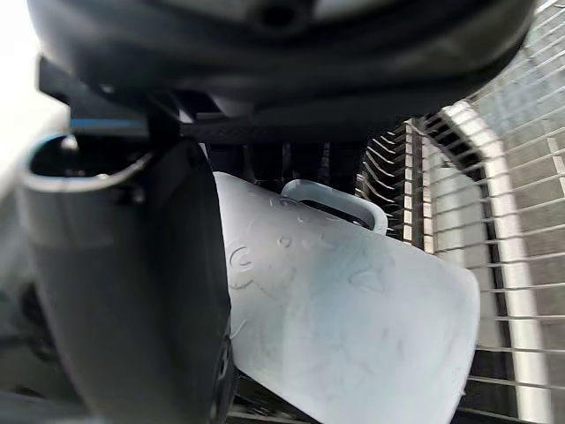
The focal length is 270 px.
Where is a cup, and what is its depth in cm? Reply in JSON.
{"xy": [353, 319], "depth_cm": 7.5}
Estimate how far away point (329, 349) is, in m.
0.073
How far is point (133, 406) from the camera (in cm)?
5.3
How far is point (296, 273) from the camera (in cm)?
8.4
